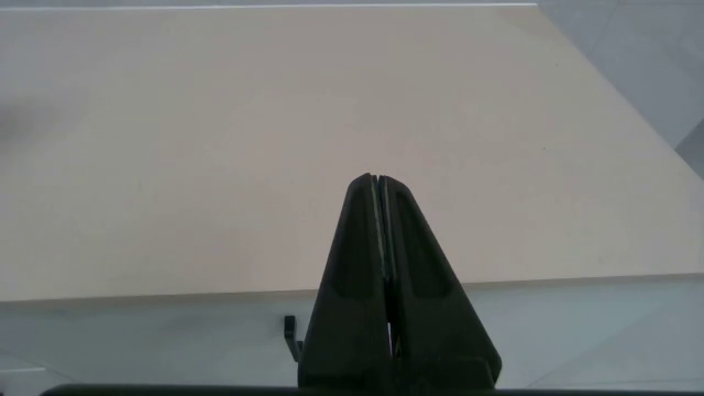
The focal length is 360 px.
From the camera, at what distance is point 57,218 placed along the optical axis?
1.107 ft

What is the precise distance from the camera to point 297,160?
40.1cm

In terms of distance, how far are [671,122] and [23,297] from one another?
1301 mm

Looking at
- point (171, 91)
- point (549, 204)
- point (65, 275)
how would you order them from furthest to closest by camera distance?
point (171, 91)
point (549, 204)
point (65, 275)

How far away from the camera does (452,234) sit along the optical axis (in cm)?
34.7

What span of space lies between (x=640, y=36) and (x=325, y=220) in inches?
33.19

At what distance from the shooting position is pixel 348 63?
1.729ft

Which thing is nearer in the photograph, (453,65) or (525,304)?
(525,304)

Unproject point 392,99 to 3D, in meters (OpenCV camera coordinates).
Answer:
(0.055, -0.129, 0.475)

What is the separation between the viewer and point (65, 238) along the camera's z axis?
1.061 ft

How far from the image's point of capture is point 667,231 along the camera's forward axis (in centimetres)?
35.3

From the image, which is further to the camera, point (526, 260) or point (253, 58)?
point (253, 58)

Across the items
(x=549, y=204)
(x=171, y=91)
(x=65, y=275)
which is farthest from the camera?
(x=171, y=91)

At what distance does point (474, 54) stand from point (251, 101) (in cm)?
34.5

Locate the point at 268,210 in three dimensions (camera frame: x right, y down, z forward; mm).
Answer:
(-80, 13, 356)

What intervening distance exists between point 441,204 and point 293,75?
0.920ft

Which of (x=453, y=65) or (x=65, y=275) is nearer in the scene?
(x=65, y=275)

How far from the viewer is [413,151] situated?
41.5 centimetres

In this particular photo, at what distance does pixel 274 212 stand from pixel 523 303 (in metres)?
0.260

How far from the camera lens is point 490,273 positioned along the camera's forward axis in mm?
324

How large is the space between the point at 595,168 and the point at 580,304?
151 millimetres

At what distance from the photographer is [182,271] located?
0.314m

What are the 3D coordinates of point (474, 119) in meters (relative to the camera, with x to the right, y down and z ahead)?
(0.156, -0.098, 0.453)
